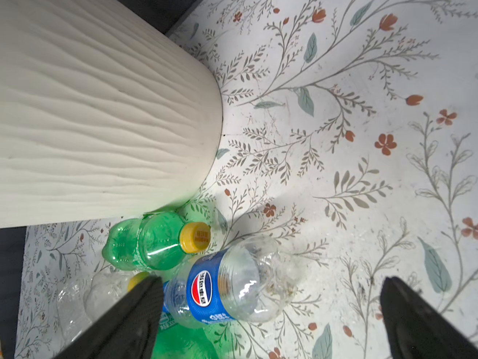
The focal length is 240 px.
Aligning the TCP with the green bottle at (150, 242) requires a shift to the left.
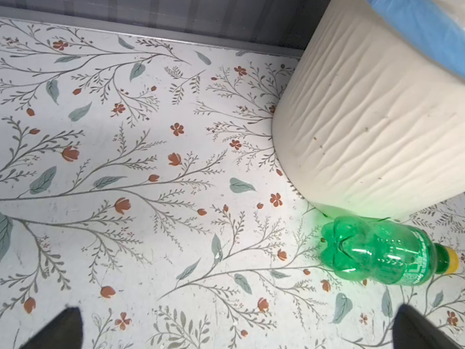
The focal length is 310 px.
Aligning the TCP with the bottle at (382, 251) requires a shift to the right.
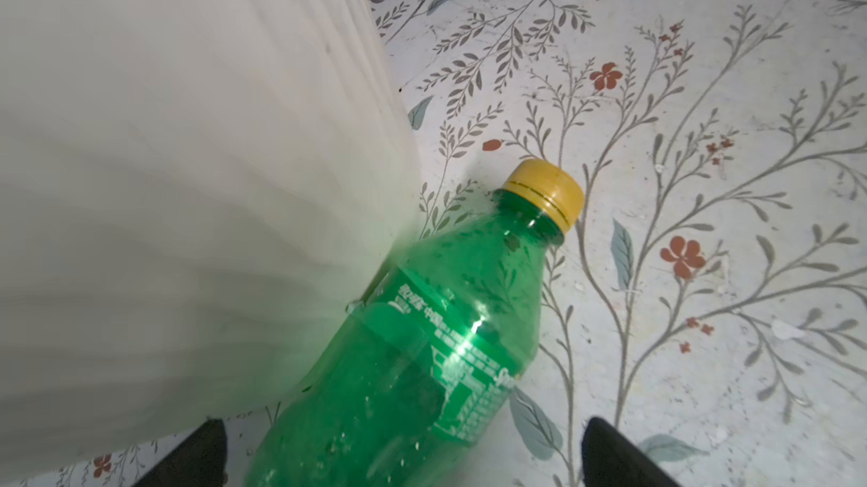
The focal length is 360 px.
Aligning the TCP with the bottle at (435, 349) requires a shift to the right.
